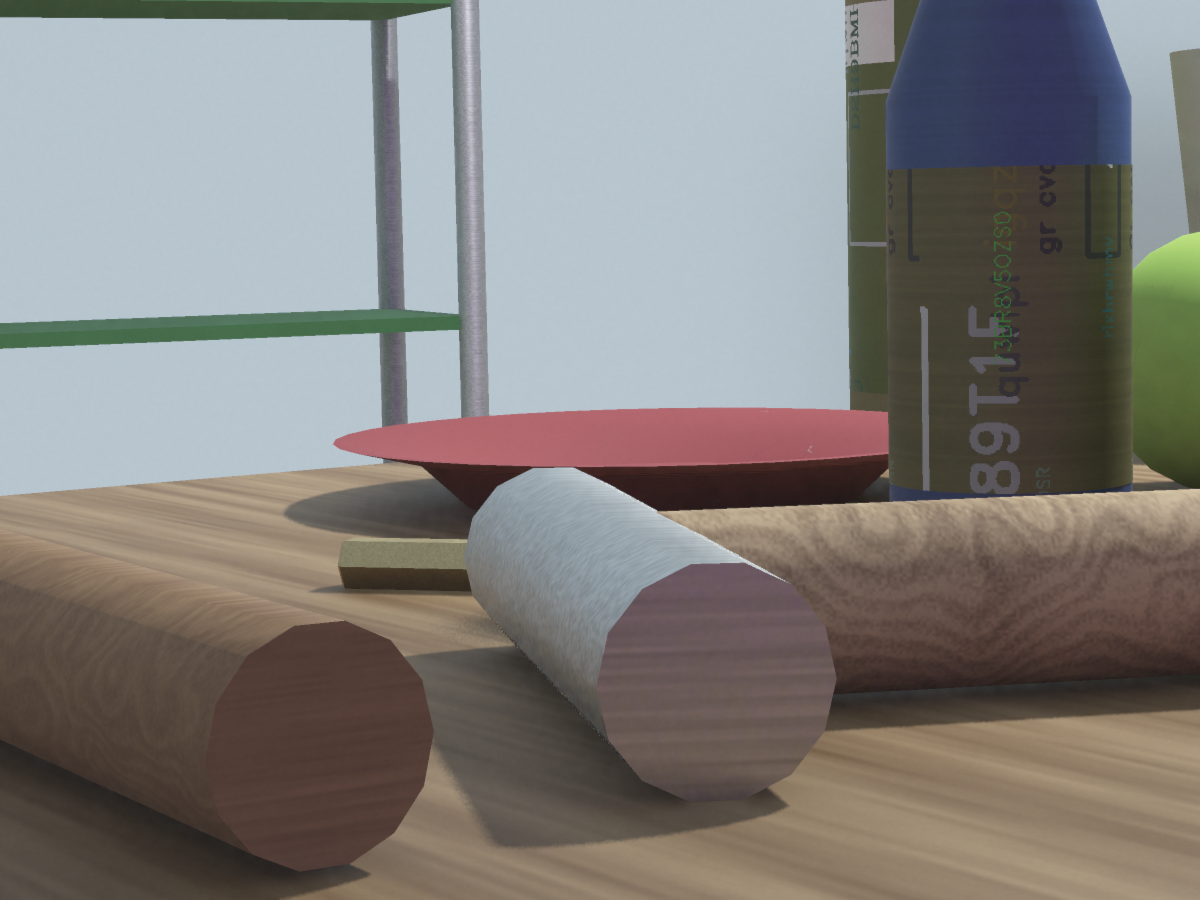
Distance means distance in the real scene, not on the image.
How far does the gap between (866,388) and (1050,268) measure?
241mm

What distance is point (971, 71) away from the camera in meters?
0.451

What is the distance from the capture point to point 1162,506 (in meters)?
0.354

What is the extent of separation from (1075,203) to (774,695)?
181 mm

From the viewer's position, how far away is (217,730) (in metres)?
0.258

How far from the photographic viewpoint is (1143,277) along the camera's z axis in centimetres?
56.7

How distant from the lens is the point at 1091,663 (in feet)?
1.151

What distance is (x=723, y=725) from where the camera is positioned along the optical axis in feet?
0.965

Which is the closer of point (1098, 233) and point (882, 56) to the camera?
point (1098, 233)

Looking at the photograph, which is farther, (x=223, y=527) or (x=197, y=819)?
(x=223, y=527)

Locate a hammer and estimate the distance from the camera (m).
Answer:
(882, 585), 0.341 m

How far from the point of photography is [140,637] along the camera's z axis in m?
0.279

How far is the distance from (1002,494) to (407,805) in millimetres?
207

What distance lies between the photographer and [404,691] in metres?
0.268

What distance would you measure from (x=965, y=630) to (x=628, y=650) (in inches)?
2.68

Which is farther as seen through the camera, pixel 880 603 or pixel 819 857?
pixel 880 603

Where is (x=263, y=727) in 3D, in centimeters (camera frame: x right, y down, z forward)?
(-3.3, 2.7, 26.0)

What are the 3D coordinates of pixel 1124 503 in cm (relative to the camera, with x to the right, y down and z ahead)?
(6.9, 0.7, 35.4)
